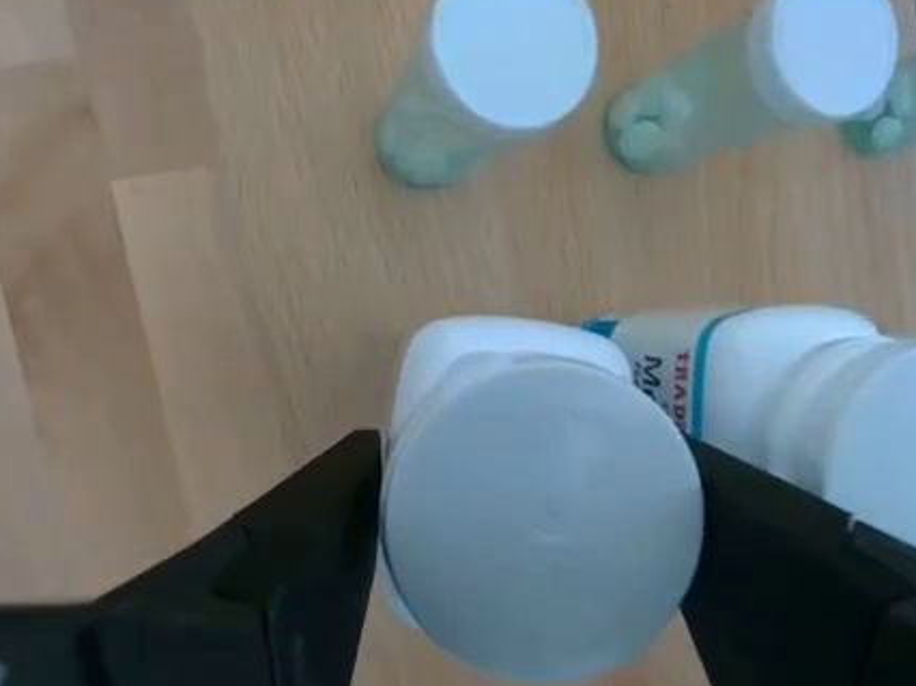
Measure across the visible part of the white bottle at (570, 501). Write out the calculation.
Physical size ≈ 3.9 cm
Edges: (381, 491), (701, 508)
Apparent size = √((701 - 381)² + (508 - 491)²) = 320 px
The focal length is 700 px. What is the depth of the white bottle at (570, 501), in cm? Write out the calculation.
Depth = focal length × physical size / apparent size = 700 × 3.9 / 320 = 8.5 cm
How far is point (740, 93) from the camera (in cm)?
12.8
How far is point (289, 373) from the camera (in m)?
0.16
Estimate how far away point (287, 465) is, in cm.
15.7
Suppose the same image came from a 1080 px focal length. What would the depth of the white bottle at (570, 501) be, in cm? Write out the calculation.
Depth = focal length × physical size / apparent size = 1080 × 3.9 / 320 = 13.2 cm
